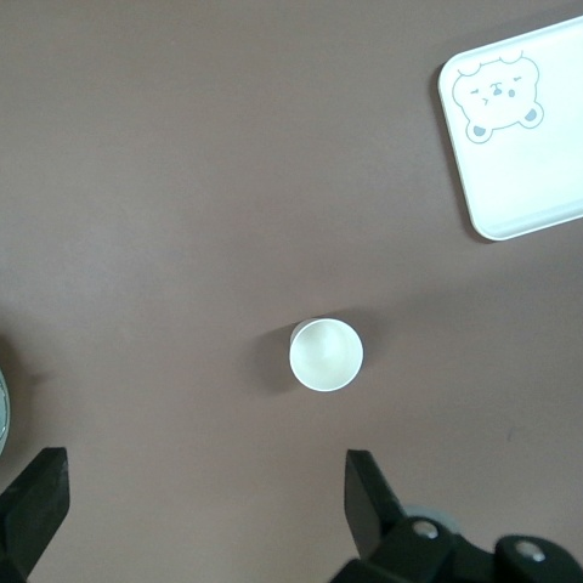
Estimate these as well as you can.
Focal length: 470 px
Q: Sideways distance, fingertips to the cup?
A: right by 10.9cm
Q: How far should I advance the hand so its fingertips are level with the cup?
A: approximately 34.8cm
